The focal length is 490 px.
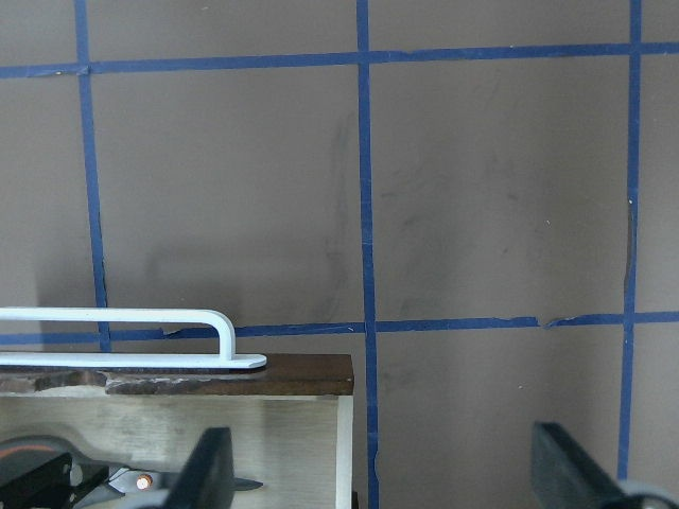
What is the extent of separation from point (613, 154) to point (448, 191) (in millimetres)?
152

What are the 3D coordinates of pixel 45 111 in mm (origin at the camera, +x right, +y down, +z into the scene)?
(-266, -123, 432)

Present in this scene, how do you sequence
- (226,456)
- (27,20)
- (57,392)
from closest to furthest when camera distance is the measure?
1. (226,456)
2. (57,392)
3. (27,20)

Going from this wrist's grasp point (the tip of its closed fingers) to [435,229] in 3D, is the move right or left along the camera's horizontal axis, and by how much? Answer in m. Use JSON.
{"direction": "right", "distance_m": 0.071}

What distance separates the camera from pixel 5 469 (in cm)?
28.3

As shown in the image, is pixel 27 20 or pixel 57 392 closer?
pixel 57 392

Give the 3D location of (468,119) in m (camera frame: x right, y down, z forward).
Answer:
(0.109, -0.117, 0.435)

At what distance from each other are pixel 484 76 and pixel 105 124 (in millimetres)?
337

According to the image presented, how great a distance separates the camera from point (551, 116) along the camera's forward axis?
0.435 meters

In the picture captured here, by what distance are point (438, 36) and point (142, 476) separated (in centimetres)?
41.8

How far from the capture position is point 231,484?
5.70 inches

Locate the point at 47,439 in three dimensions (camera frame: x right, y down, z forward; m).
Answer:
(-0.209, 0.132, 0.341)

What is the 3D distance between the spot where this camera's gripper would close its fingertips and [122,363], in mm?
199

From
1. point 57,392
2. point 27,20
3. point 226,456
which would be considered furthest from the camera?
point 27,20

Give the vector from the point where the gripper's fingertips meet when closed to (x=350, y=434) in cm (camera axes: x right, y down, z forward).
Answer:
(-0.8, 5.2, 14.1)

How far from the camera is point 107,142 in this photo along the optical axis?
0.435 m

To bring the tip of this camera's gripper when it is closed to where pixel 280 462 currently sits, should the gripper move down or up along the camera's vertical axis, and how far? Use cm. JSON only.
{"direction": "down", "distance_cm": 8.6}

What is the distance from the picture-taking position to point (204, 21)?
0.425 m

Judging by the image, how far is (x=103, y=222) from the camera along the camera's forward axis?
443 mm

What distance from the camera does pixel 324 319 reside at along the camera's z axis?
45.4 cm

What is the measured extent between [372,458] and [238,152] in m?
0.313

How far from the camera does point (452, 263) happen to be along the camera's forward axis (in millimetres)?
449

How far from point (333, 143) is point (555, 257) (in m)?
0.227

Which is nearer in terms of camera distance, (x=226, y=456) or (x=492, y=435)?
(x=226, y=456)

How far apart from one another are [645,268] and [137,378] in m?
0.433

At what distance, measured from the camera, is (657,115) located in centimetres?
43.5

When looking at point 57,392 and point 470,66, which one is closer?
point 57,392
